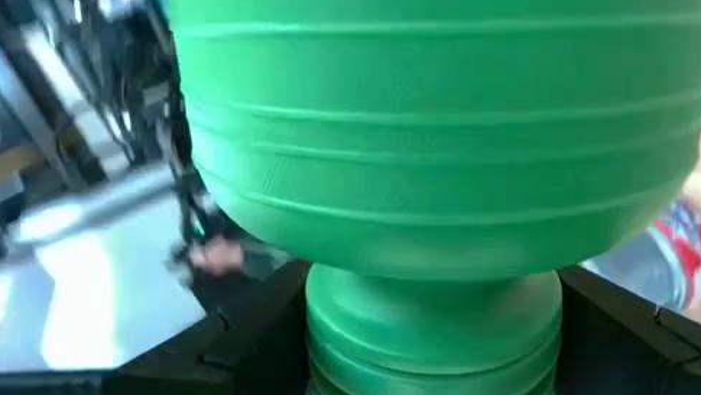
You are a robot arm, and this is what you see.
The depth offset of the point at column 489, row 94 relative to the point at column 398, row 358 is -2.2 cm.
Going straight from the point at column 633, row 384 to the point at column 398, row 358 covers 3.4 cm.
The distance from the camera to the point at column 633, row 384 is 6.4 cm.
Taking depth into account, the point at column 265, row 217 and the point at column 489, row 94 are 3.2 cm apart.
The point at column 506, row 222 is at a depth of 5.3 cm.
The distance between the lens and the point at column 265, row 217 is 6.2 cm.
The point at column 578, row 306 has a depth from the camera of 7.8 cm.
